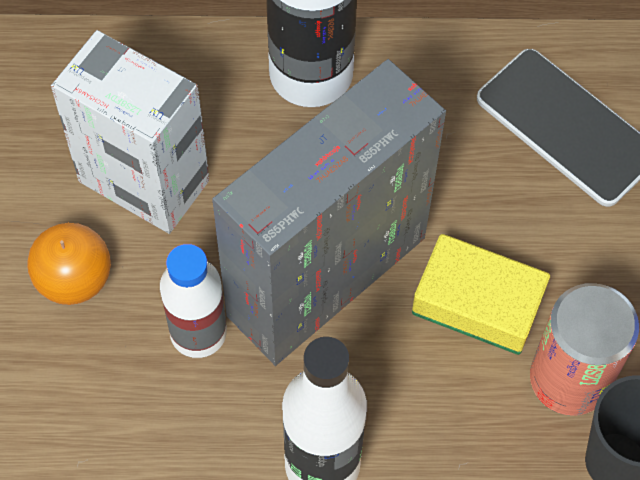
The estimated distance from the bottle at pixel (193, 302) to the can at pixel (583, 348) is 29.4 cm.
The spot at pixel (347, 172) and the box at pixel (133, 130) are 18.2 cm apart.
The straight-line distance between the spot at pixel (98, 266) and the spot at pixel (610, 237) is 43.4 cm.
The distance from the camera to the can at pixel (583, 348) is 109.4 cm.
